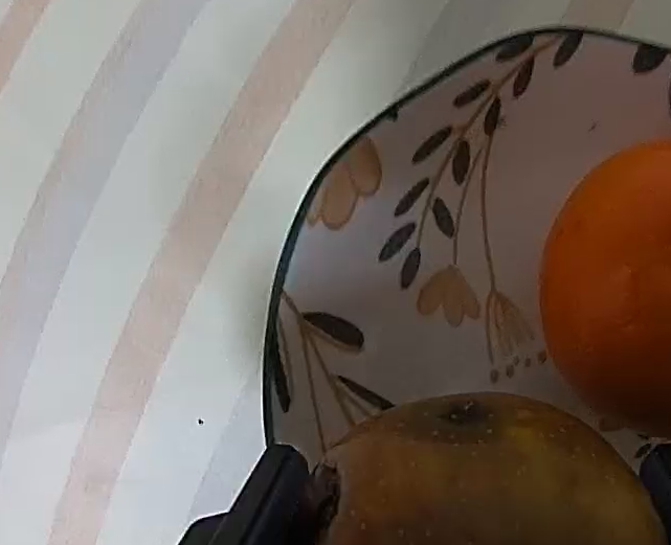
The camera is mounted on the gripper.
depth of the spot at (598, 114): 0.140m.
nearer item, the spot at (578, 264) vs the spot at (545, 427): The spot at (545, 427).
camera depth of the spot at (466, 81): 0.129m.
